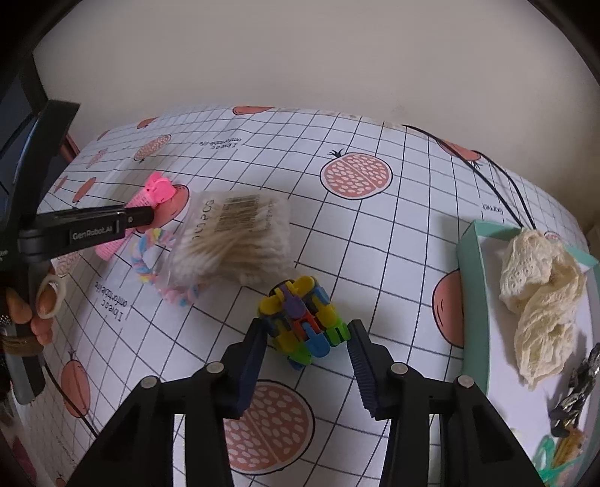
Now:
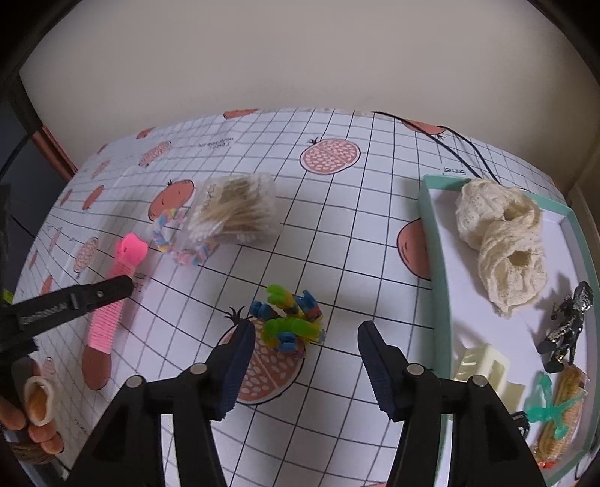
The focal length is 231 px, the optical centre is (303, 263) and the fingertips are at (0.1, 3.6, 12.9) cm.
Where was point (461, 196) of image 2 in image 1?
[511, 253]
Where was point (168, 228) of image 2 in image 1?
[154, 248]
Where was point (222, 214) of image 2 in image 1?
[219, 246]
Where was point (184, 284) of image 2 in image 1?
[170, 325]
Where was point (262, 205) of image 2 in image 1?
[272, 242]
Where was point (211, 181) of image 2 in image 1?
[209, 196]
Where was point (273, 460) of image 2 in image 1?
out of view
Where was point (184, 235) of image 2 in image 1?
[169, 267]
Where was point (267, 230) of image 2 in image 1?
[276, 273]
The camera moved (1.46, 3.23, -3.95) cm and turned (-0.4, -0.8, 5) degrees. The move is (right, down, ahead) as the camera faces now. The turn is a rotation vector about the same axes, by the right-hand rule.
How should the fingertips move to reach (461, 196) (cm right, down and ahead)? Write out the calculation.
Match in image 1: (511, 253)
Lens distortion: too large to triangulate
Depth ~ 14.4 cm
Right of the camera ~ 12.3 cm
Down from the camera ~ -5.2 cm
Offset = (right, down, depth) - fingertips = (12.3, -5.2, 14.4) - (0.1, 3.6, 12.9) = (12.2, -8.8, 1.5) cm
Between the fingers? no
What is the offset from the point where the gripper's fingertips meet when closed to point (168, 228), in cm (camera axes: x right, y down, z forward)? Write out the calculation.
Match in image 1: (154, 248)
Lens distortion: too large to triangulate
Depth ~ 19.9 cm
Right of the camera ~ -13.4 cm
Down from the camera ~ -3.5 cm
Offset = (right, down, depth) - fingertips = (-13.4, -3.5, 19.9) - (0.1, 3.6, 12.9) = (-13.5, -7.1, 7.0) cm
Between the fingers? no
